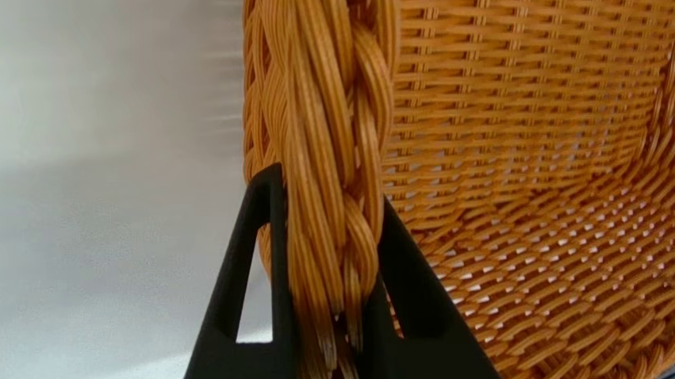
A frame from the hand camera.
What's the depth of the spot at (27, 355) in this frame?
I'd say 17.9 centimetres.
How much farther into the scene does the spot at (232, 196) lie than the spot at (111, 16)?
4.8 centimetres, approximately.
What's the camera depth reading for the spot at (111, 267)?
It's 18.2 centimetres away.
